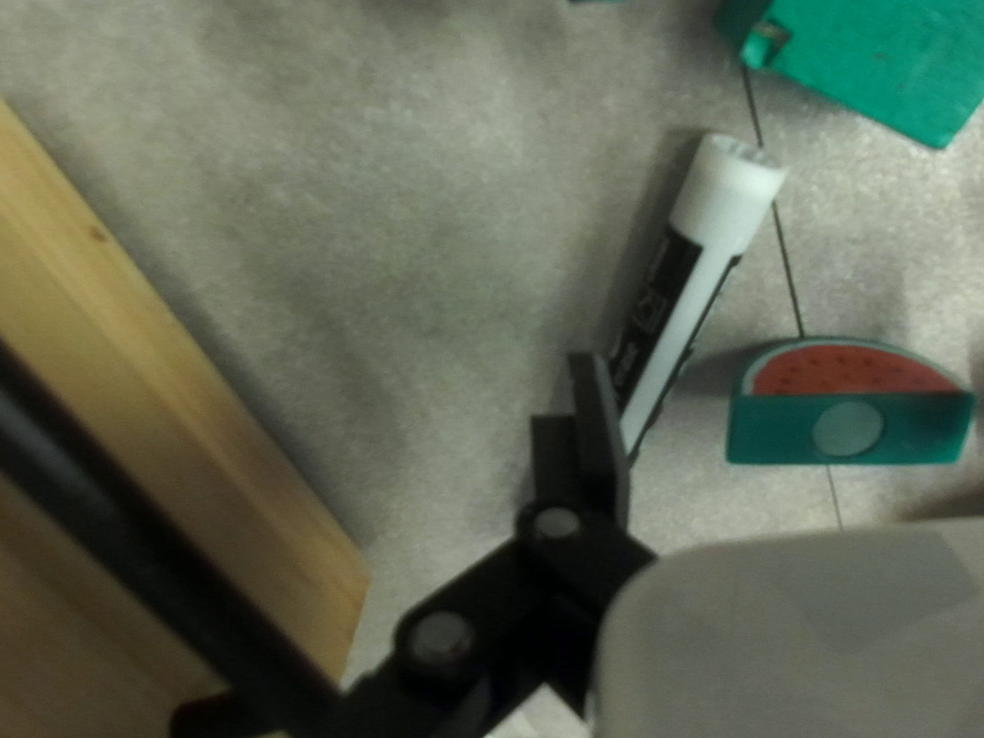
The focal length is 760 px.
Given that the green block at pixel (909,45) won't move, must the black label go left or right to reach it? right
Moving the black label horizontally to reach the watermelon toy: right or left? right
Hey, can you tell me if the watermelon toy is wider than 1 cm? yes
is the watermelon toy down or up from the black label in the photo? one word answer down
If the robot picked up the green block at pixel (909,45), which way would it have to carry it in the image to reach the watermelon toy, down or up? down
